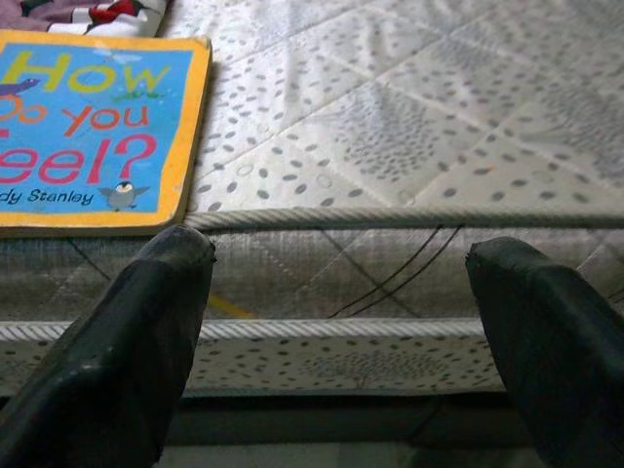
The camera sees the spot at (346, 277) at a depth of 8.6 inches.
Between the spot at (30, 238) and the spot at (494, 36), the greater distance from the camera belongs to the spot at (494, 36).
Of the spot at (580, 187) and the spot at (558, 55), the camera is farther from the spot at (558, 55).
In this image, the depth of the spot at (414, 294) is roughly 8.8 inches.
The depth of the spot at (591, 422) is 2.3 inches.
